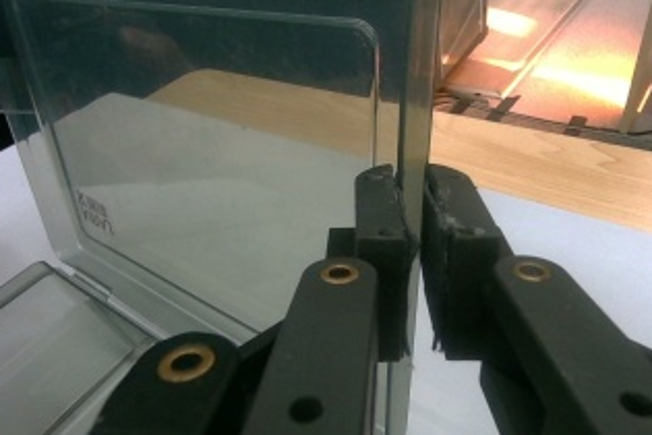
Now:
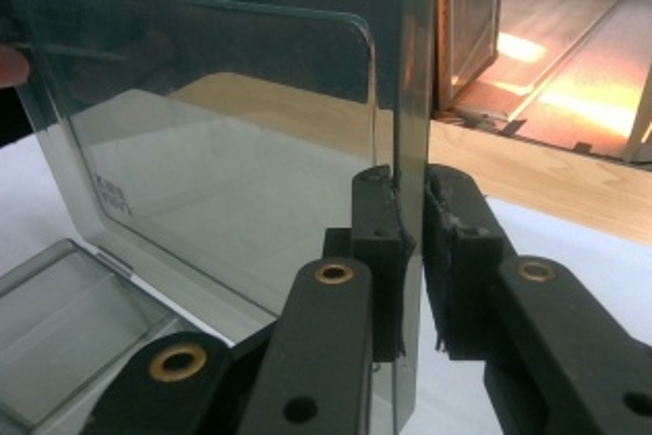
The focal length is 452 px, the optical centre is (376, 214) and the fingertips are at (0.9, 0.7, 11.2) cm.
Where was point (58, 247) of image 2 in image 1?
[33, 270]
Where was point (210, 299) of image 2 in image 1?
[191, 318]
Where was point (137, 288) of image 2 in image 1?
[114, 312]
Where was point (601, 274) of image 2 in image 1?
[598, 264]
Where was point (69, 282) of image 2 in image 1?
[45, 307]
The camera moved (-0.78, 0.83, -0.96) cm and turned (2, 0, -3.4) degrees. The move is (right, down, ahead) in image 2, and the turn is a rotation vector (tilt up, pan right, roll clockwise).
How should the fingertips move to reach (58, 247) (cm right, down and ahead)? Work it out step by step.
Match in image 1: (33, 270)
Lens distortion: small
Without the rotation = (33, 270) rotated by (-2, 0, 3.4) degrees = (28, 266)
Parallax in x = 28 − 58 = -30 px
Pixels from centre = 28 − 376 = -348 px
Depth = (focal length × move right − pixels from centre × move ahead) / parallax = (452 × (-0.78) − (-348) × (-0.96)) / (-30) = (-352.56 − 334.08) / (-30) = -686.64 / (-30) = 22.9 cm
Right of the camera ≈ -16.3 cm
Down from the camera ≈ 1.7 cm
From the fingertips = (right, down, depth) − fingertips = (-16.3, 1.7, 22.9) − (0.9, 0.7, 11.2) = (-17.2, 1.0, 11.7) cm
Between the fingers? no
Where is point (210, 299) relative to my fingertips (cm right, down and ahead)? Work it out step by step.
Match in image 1: (191, 318)
Lens distortion: small
Without the rotation = (191, 318) rotated by (-2, 0, 3.4) degrees = (183, 323)
Parallax in x = 183 − 210 = -27 px
Pixels from centre = 183 − 376 = -193 px
Depth = (focal length × move right − pixels from centre × move ahead) / parallax = (452 × (-0.78) − (-193) × (-0.96)) / (-27) = (-352.56 − 185.28) / (-27) = -537.84 / (-27) = 19.9 cm
Right of the camera = (x − centre x) × depth / focal length = (210 − 376) × 19.9 / 452 = -7.3 cm
Down from the camera = (y − centre y) × depth / focal length = (299 − 214) × 19.9 / 452 = 3.7 cm
From the fingertips = (right, down, depth) − fingertips = (-7.3, 3.7, 19.9) − (0.9, 0.7, 11.2) = (-8.2, 3.0, 8.7) cm
Between the fingers? no
